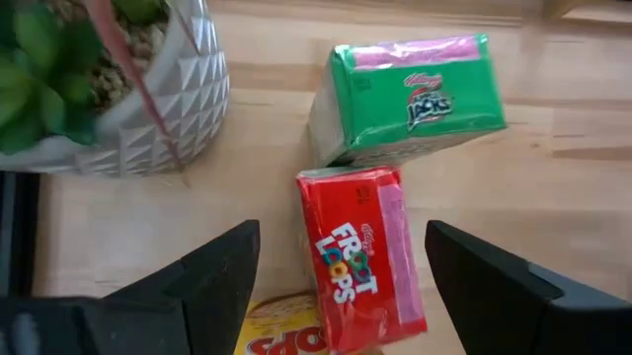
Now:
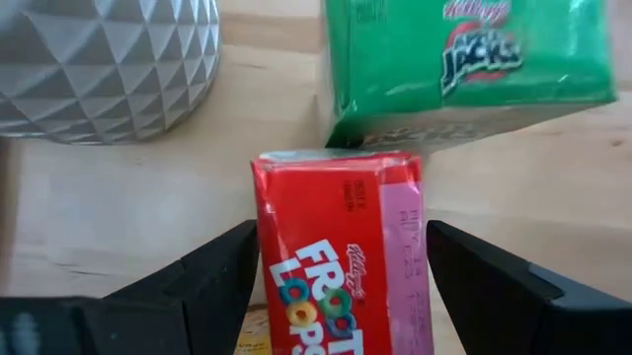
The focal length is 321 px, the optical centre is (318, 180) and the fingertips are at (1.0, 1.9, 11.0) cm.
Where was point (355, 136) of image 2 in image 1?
[352, 157]
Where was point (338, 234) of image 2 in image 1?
[355, 218]
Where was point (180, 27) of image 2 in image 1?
[202, 89]
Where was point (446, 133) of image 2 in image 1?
[412, 150]
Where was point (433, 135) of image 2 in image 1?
[402, 152]
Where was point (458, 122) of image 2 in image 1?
[419, 143]
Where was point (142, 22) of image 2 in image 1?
[179, 92]
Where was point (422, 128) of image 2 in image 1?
[395, 149]
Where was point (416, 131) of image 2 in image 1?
[391, 151]
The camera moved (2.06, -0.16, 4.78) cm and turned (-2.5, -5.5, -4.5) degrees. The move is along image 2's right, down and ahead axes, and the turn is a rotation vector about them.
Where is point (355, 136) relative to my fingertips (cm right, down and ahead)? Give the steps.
Match in image 1: (352, 157)
Lens distortion: small
Without the rotation = (352, 157) rotated by (2.5, 5.5, 4.5) degrees = (386, 146)
Shift in x = 386 − 355 = 31 px
Pixels from centre = 386 − 318 = 68 px
Depth = (focal length × move right − pixels from centre × move ahead) / shift = (321 × 2.06 − 68 × 4.78) / 31 = (661.26 − 325.04) / 31 = 336.22 / 31 = 10.8 cm
Right of the camera = (x − centre x) × depth / focal length = (355 − 318) × 10.8 / 321 = 1.2 cm
Down from the camera = (y − centre y) × depth / focal length = (136 − 180) × 10.8 / 321 = -1.5 cm
Offset = (right, down, depth) − fingertips = (1.2, -1.5, 10.8) − (1.0, 1.9, 11.0) = (0.2, -3.4, -0.2) cm
Would closing now pinch that exact spot? no
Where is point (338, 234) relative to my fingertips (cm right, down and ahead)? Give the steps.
Match in image 1: (355, 218)
Lens distortion: small
Without the rotation = (355, 218) rotated by (2.5, 5.5, 4.5) degrees = (384, 208)
Shift in x = 384 − 338 = 46 px
Pixels from centre = 384 − 318 = 66 px
Depth = (focal length × move right − pixels from centre × move ahead) / shift = (321 × 2.06 − 66 × 4.78) / 46 = (661.26 − 315.48) / 46 = 345.78 / 46 = 7.5 cm
Right of the camera = (x − centre x) × depth / focal length = (338 − 318) × 7.5 / 321 = 0.5 cm
Down from the camera = (y − centre y) × depth / focal length = (234 − 180) × 7.5 / 321 = 1.3 cm
Offset = (right, down, depth) − fingertips = (0.5, 1.3, 7.5) − (1.0, 1.9, 11.0) = (-0.5, -0.6, -3.5) cm
Would closing now pinch that exact spot? maybe
